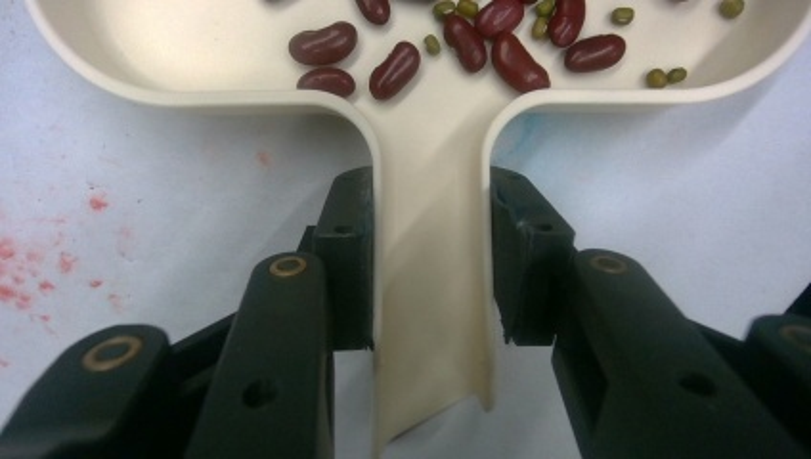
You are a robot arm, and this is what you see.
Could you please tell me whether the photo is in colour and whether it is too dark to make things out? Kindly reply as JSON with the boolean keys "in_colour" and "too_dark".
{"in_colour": true, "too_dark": false}
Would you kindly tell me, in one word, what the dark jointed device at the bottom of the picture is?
Gripper
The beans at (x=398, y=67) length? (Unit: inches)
Approximately 0.6 inches
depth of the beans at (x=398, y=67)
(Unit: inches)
Approximately 3.6 inches
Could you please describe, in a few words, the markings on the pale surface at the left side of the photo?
Scattered small reddish spots
